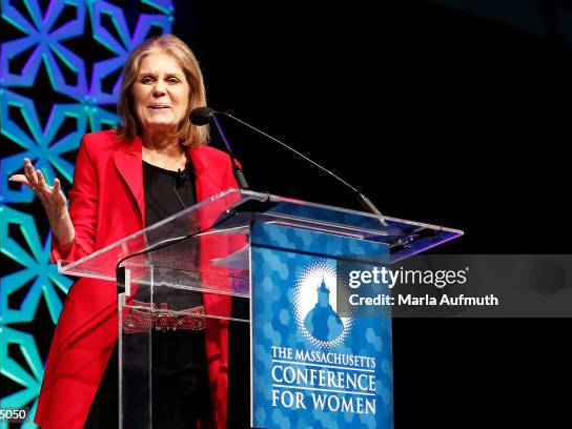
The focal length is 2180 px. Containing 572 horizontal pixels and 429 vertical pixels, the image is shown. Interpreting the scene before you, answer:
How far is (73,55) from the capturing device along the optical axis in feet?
29.7

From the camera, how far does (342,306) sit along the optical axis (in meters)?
4.40

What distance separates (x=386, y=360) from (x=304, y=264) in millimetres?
342

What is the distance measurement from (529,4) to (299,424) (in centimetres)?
631

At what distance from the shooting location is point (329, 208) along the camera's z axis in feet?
14.2

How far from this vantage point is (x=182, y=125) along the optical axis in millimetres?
5907

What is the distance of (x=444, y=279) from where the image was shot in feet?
31.4

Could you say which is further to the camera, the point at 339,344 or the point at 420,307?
the point at 420,307

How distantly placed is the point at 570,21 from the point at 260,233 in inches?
249

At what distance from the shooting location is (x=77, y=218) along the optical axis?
5.49 m

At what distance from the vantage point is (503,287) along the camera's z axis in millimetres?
9569

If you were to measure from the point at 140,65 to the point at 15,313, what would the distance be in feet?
8.96

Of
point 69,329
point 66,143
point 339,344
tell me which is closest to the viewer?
point 339,344

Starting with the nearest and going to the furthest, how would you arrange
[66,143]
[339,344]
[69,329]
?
[339,344] → [69,329] → [66,143]

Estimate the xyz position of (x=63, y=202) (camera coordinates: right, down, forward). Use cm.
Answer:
(-52, -3, 508)

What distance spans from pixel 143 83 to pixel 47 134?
9.70 feet

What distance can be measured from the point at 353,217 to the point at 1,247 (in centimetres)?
418

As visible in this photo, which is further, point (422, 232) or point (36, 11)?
point (36, 11)

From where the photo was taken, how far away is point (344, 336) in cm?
439

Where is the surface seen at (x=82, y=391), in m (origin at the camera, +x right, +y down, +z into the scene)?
(-0.47, 0.41, 5.04)

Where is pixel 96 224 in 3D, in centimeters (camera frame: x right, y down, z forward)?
(-48, 3, 550)

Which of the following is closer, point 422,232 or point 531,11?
point 422,232

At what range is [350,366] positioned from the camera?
4.39 metres
